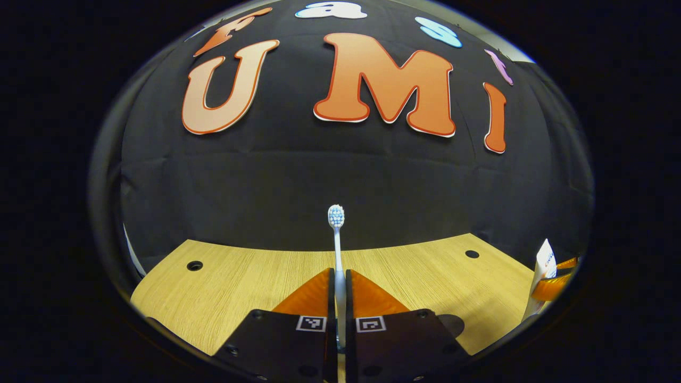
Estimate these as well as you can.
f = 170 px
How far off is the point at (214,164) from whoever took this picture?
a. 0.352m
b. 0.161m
a
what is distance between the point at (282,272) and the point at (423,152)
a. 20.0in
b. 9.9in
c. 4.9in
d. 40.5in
a
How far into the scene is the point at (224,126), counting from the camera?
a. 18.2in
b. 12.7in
b
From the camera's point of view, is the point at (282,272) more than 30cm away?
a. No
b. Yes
b
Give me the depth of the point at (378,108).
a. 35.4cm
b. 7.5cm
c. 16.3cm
a
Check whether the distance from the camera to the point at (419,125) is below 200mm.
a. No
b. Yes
a
